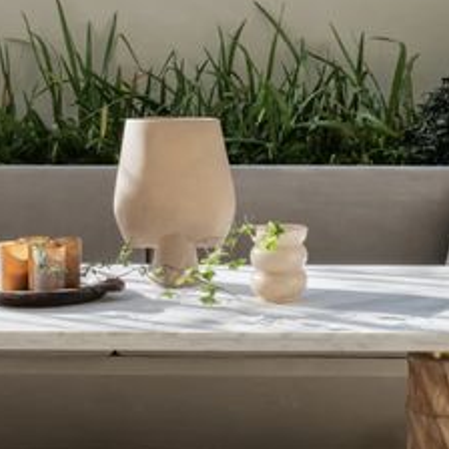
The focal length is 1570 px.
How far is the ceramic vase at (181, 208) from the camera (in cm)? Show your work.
Endpoints: (171, 118), (171, 280)
Physical span ≈ 31.2 cm
Span in the image = 280 − 118 = 162 px
Distance = focal length × physical span / span in the image = 1570 × 31.2 / 162 = 302.4 cm
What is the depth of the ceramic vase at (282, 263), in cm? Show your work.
Endpoints: (279, 224), (279, 304)
Physical span ≈ 14.9 cm
Span in the image = 304 − 224 = 80 px
Distance = focal length × physical span / span in the image = 1570 × 14.9 / 80 = 292.4 cm
